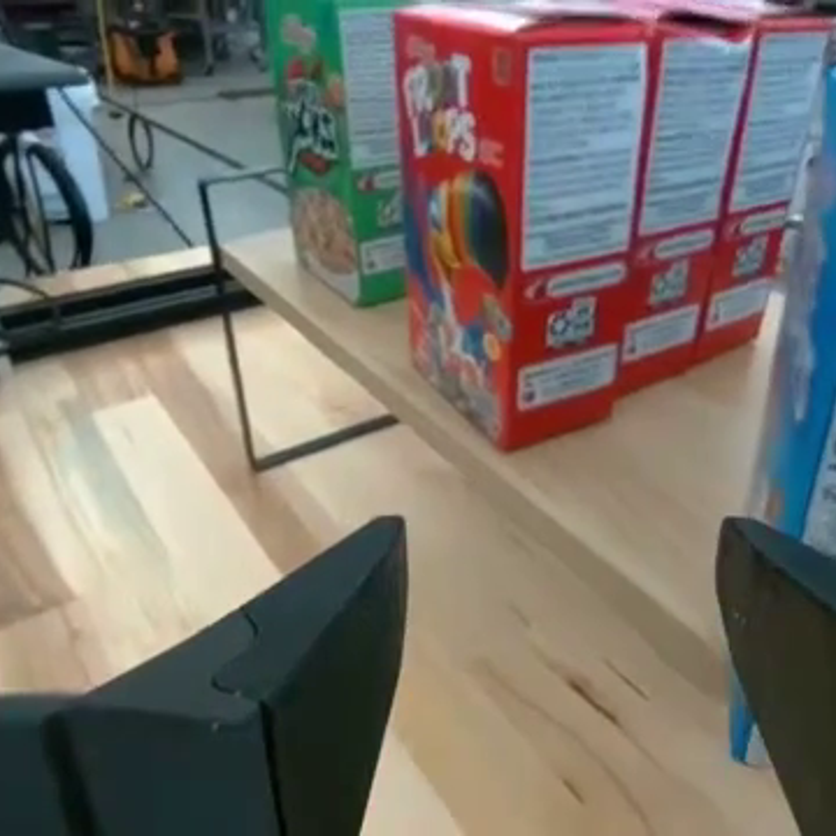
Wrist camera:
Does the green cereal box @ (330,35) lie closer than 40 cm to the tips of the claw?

Yes.

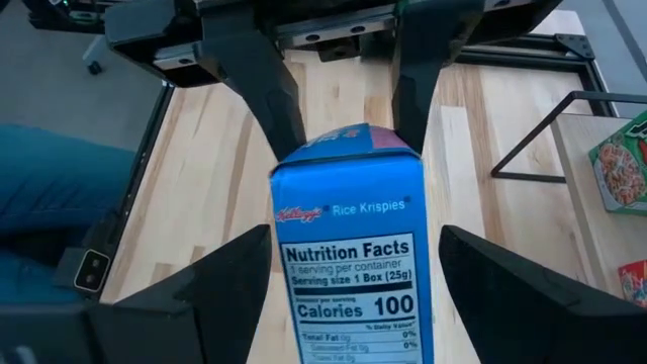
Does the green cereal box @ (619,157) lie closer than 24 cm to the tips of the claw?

No.

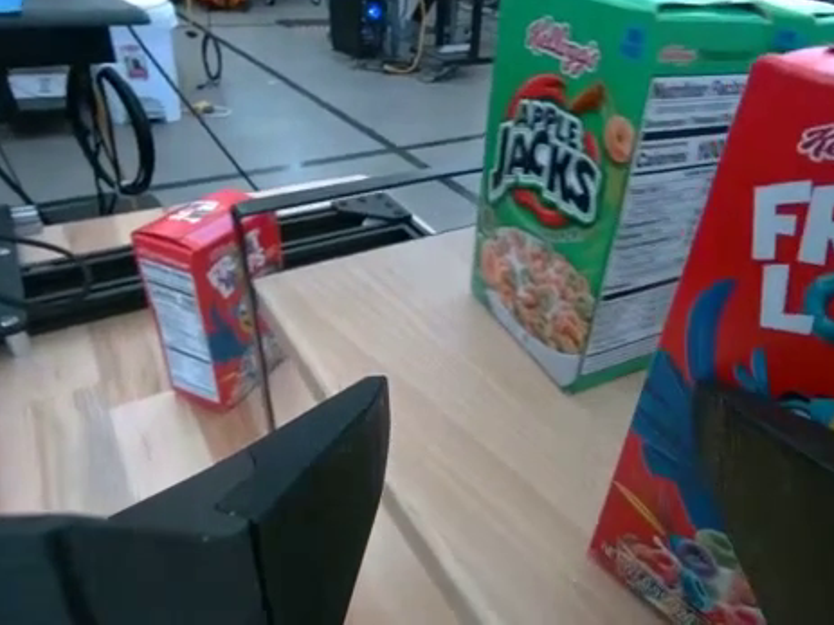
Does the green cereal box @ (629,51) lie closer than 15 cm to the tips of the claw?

Yes.

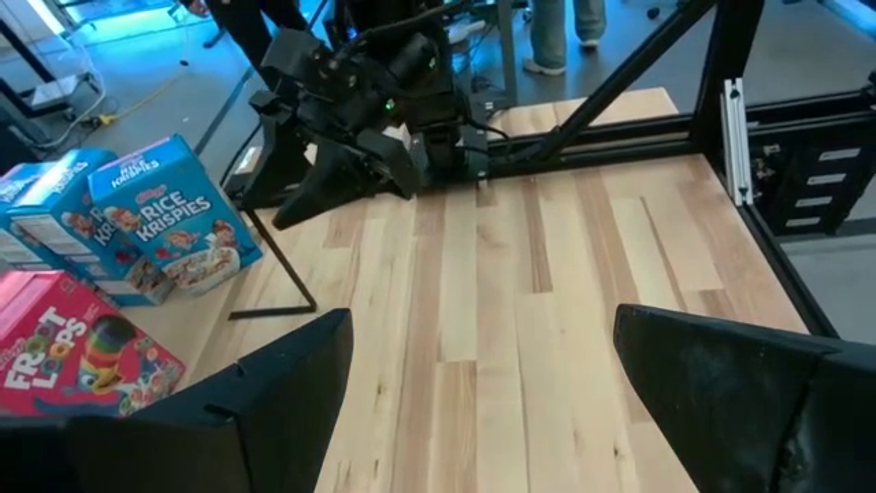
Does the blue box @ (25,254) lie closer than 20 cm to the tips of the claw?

No.

